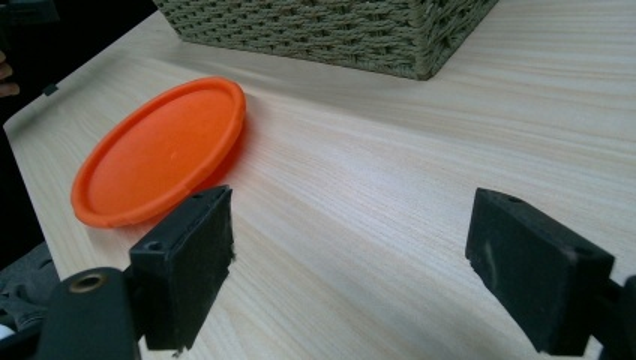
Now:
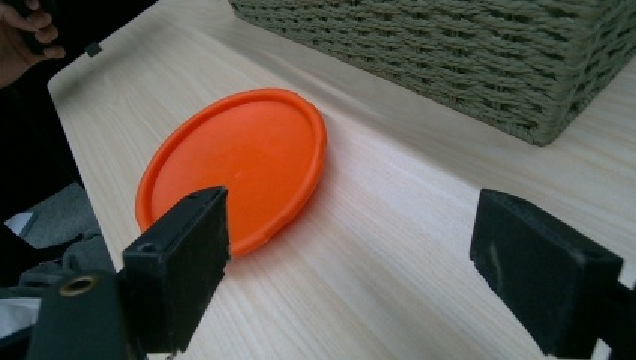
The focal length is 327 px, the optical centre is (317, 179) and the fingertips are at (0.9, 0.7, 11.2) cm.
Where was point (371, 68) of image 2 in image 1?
[289, 52]
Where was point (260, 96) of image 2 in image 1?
[191, 88]
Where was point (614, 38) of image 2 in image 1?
out of view
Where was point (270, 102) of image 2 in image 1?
[201, 91]
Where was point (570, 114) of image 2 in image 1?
[446, 51]
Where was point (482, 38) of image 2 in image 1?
out of view
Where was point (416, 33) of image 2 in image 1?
[310, 4]
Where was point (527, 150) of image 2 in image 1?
[415, 85]
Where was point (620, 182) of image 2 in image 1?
[486, 91]
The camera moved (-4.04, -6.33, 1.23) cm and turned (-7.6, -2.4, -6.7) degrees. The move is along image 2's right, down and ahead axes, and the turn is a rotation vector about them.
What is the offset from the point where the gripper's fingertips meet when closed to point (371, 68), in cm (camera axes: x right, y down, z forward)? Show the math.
Same point in image 1: (289, 52)
Lens distortion: small
With the camera's turn undone = (289, 52) rotated by (7.6, 2.4, 6.7) degrees = (320, -2)
Parallax in y = -2 - 68 = -70 px
Pixels from centre = -2 - 179 = -181 px
Depth = (focal length · move down - pixels from centre · move ahead) / parallax = (327 · (-6.33) - (-181) · 1.23) / (-70) = (-2069.91 - (-222.63)) / (-70) = -1847.28 / (-70) = 26.4 cm
Right of the camera = (x - centre x) · depth / focal length = (371 - 317) · 26.4 / 327 = 4.4 cm
Down from the camera = (y - centre y) · depth / focal length = (68 - 179) · 26.4 / 327 = -9.0 cm
Offset = (right, down, depth) - fingertips = (4.4, -9.0, 26.4) - (0.9, 0.7, 11.2) = (3.5, -9.7, 15.2) cm
Would the fingertips close on that exact spot? no
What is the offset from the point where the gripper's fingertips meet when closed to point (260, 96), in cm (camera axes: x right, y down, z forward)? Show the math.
Same point in image 1: (191, 88)
Lens distortion: small
With the camera's turn undone = (191, 88) rotated by (7.6, 2.4, 6.7) degrees = (215, 27)
Parallax in y = 27 - 96 = -69 px
Pixels from centre = 27 - 179 = -152 px
Depth = (focal length · move down - pixels from centre · move ahead) / parallax = (327 · (-6.33) - (-152) · 1.23) / (-69) = (-2069.91 - (-186.96)) / (-69) = -1882.95 / (-69) = 27.3 cm
Right of the camera = (x - centre x) · depth / focal length = (260 - 317) · 27.3 / 327 = -4.8 cm
Down from the camera = (y - centre y) · depth / focal length = (96 - 179) · 27.3 / 327 = -6.9 cm
Offset = (right, down, depth) - fingertips = (-4.8, -6.9, 27.3) - (0.9, 0.7, 11.2) = (-5.7, -7.6, 16.1) cm
Would the fingertips close on that exact spot? no
